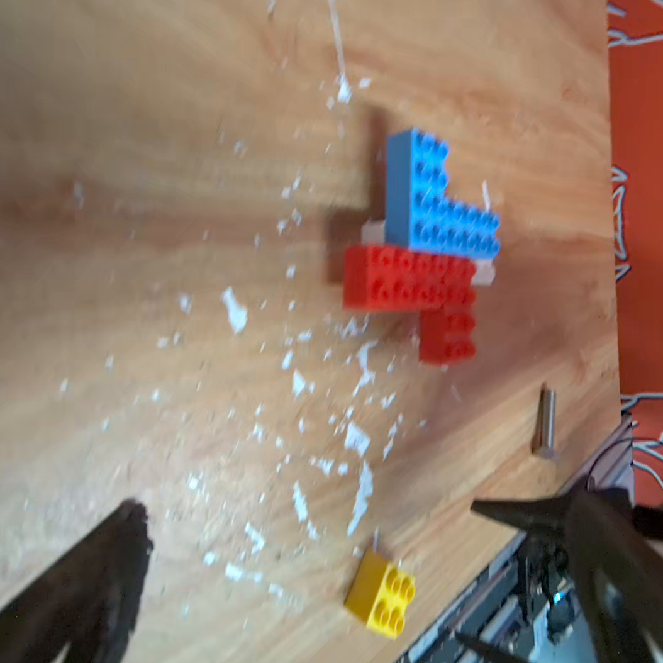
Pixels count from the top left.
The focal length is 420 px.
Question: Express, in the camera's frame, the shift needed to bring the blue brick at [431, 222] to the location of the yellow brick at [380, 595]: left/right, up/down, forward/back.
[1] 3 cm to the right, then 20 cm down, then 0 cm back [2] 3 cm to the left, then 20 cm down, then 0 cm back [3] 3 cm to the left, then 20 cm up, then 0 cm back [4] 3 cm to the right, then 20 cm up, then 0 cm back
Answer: 2

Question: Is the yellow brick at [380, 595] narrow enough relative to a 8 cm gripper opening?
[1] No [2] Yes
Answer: 2

